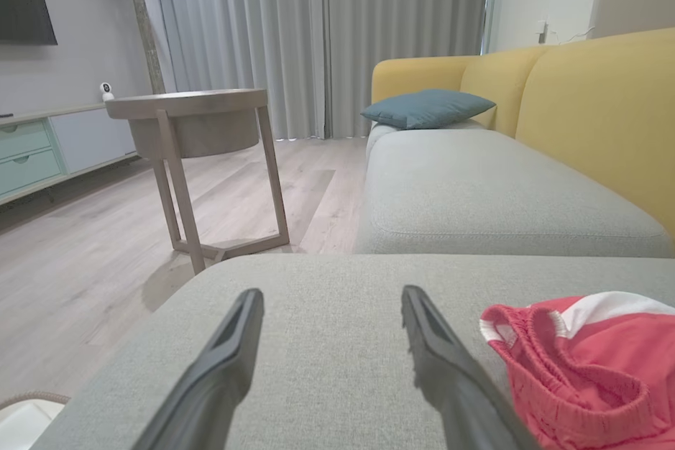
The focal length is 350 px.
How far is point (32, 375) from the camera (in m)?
0.829
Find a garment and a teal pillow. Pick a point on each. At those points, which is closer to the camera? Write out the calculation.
Garment: pixel (635, 402), depth ≈ 18.1 cm
Teal pillow: pixel (434, 107), depth ≈ 159.7 cm
Compare the depths: 18.1 < 159.7
Closer to the camera: garment
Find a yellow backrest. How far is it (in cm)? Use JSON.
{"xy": [655, 107], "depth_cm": 69.6}
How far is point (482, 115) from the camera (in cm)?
178.5
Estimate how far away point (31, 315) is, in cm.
104.5
